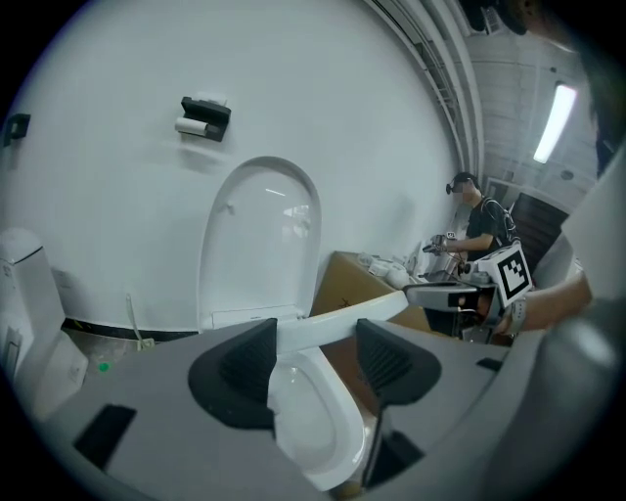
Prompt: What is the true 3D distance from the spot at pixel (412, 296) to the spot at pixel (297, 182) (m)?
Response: approx 0.444 metres

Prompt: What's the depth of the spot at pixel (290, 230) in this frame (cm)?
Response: Maybe 48.4 centimetres.

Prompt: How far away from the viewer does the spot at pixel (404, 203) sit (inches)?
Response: Maybe 47.1 inches.

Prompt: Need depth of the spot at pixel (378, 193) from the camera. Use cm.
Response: Depth: 95.5 centimetres.

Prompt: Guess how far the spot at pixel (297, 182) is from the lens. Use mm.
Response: 459 millimetres.

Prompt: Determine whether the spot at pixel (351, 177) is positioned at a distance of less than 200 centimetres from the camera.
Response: Yes

